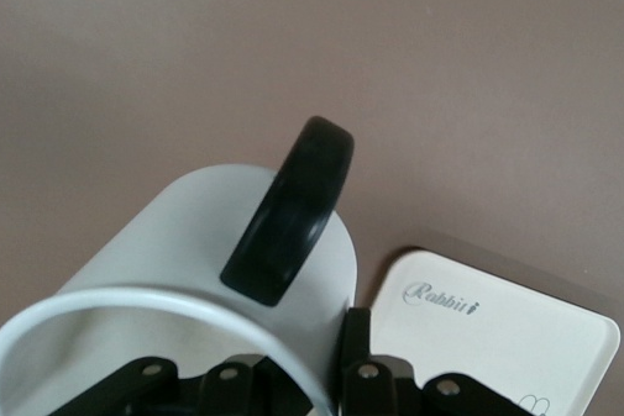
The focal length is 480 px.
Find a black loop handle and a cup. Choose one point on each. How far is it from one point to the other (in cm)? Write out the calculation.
Black loop handle: at (289, 221), depth ≈ 10.0 cm
Cup: at (152, 296), depth ≈ 10.2 cm
Difference across the image ≈ 3.4 cm
Depth difference = 10.2 - 10.0 = 0.2 cm
Distance = √(difference across the image² + depth difference²) = √(3.4² + 0.2²) = 3.4 cm
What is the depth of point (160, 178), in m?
0.42
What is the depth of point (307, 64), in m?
0.43
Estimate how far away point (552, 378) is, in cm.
56.0
